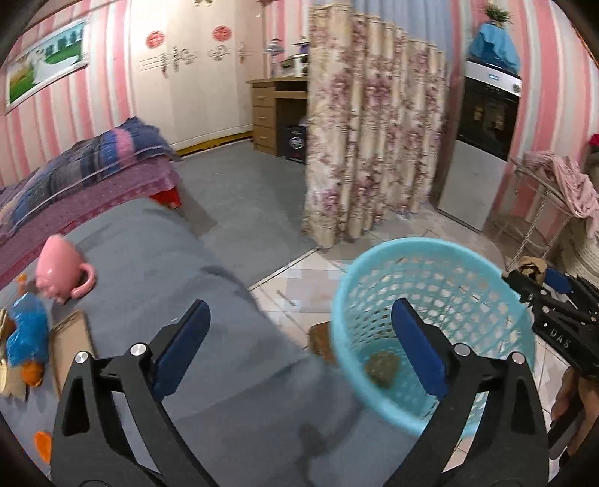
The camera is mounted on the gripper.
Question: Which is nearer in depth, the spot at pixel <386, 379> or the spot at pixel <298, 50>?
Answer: spot at pixel <386, 379>

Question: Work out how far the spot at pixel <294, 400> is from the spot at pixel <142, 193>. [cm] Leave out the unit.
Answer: 115.6

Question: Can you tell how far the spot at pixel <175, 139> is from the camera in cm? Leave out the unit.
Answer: 206.2

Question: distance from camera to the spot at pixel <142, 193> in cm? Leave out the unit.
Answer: 93.5

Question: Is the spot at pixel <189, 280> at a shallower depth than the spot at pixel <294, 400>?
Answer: no

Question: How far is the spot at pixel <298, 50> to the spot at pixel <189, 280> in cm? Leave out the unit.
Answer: 225.8

